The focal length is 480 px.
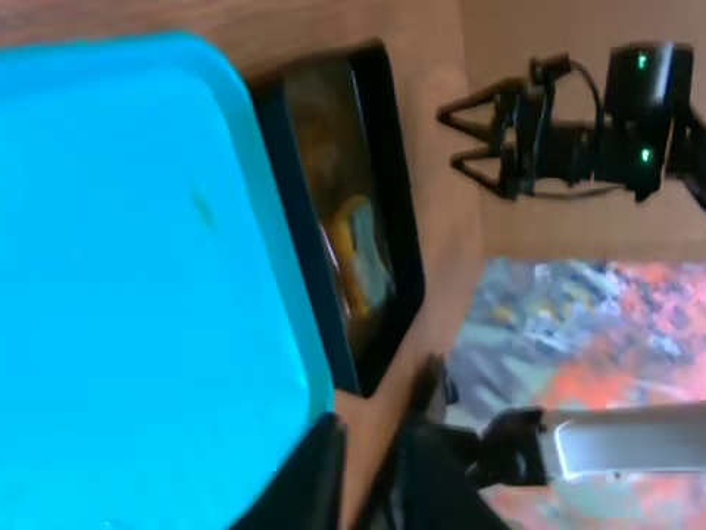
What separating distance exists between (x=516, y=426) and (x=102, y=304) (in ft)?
1.364

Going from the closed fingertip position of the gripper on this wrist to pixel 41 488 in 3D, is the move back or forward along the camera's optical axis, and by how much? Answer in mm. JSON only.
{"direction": "forward", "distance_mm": 102}

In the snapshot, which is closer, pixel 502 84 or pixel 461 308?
pixel 502 84

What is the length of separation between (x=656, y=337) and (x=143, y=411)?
121.5 cm

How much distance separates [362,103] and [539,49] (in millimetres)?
526

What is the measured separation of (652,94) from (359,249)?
0.298 m

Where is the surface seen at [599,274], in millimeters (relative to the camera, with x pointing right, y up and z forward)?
(660, -26, 1246)

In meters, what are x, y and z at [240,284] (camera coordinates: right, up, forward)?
(-0.071, -0.013, 0.306)

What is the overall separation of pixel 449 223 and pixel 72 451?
60.7 cm

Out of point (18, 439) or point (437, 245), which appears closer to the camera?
point (18, 439)

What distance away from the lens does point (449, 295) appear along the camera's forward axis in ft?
2.406

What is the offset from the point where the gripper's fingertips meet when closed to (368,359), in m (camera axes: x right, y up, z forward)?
(0.012, -0.057, 0.365)

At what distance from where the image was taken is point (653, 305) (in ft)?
3.804

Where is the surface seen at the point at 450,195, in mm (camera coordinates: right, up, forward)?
(153, 109, 738)

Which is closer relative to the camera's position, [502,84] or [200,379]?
[200,379]

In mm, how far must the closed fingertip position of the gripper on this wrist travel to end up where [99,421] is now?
175

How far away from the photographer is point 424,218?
626mm

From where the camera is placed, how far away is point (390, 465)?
0.525 metres

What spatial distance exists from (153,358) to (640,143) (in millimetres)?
433

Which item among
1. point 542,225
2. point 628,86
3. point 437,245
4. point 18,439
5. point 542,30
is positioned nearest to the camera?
point 18,439

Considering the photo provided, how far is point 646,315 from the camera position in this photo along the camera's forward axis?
115.0cm

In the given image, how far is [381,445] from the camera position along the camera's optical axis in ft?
1.649

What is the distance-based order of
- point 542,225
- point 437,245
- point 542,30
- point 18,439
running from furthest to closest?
point 542,225 > point 542,30 > point 437,245 > point 18,439

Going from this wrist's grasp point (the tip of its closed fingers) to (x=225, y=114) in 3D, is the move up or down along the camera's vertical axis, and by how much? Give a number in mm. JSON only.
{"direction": "up", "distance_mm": 126}

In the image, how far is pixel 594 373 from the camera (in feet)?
3.638

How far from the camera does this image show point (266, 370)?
328 millimetres

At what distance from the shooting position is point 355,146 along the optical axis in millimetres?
443
